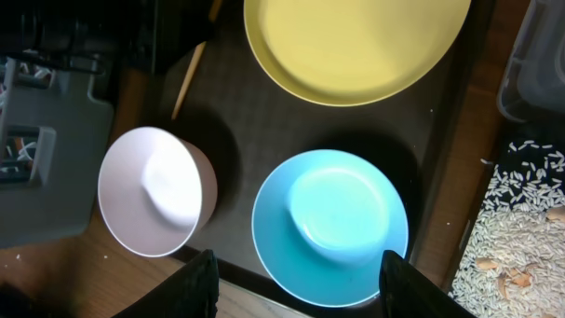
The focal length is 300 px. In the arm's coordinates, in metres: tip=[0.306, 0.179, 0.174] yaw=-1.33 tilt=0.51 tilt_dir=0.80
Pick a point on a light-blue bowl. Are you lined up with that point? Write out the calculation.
Light-blue bowl: pixel (329, 219)
Where the gripper would land: (353, 207)
Error right in the image ≈ -0.020 m
Error up in the image ≈ -0.011 m
Image right, in the arm's axes = (cos(yaw), sin(yaw)) = (cos(-1.33), sin(-1.33)) = (0.238, -0.971)
Image up, in the arm's axes = (-sin(yaw), cos(yaw)) = (0.971, 0.238)
Move = error right × image right + error up × image up = -0.020 × (0.238, -0.971) + (-0.011) × (0.971, 0.238) = (-0.015, 0.017) m
New position = tip + move = (0.306, 0.179) + (-0.015, 0.017) = (0.291, 0.196) m
Distance to move = √((-0.015)² + 0.017²) = 0.023 m
Lined up (within 0.02 m)? 0.023 ≥ 0.02, so no
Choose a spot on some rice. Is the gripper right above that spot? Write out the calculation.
Rice: pixel (516, 238)
Where the gripper would land: (353, 207)
Error right in the image ≈ 0.123 m
Error up in the image ≈ -0.019 m
Image right, in the arm's axes = (cos(yaw), sin(yaw)) = (cos(-1.33), sin(-1.33)) = (0.238, -0.971)
Image up, in the arm's axes = (-sin(yaw), cos(yaw)) = (0.971, 0.238)
Move = error right × image right + error up × image up = 0.123 × (0.238, -0.971) + (-0.019) × (0.971, 0.238) = (0.011, -0.124) m
New position = tip + move = (0.306, 0.179) + (0.011, -0.124) = (0.317, 0.055) m
Distance to move = √(0.011² + (-0.124)²) = 0.124 m
Lined up (within 0.02 m)? 0.124 ≥ 0.02, so no
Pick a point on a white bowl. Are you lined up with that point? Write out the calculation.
White bowl: pixel (158, 182)
Where the gripper would land: (353, 207)
Error right in the image ≈ -0.207 m
Error up in the image ≈ 0.017 m
Image right, in the arm's axes = (cos(yaw), sin(yaw)) = (cos(-1.33), sin(-1.33)) = (0.238, -0.971)
Image up, in the arm's axes = (-sin(yaw), cos(yaw)) = (0.971, 0.238)
Move = error right × image right + error up × image up = -0.207 × (0.238, -0.971) + 0.017 × (0.971, 0.238) = (-0.033, 0.205) m
New position = tip + move = (0.306, 0.179) + (-0.033, 0.205) = (0.273, 0.384) m
Distance to move = √((-0.033)² + 0.205²) = 0.208 m
Lined up (within 0.02 m)? 0.208 ≥ 0.02, so no
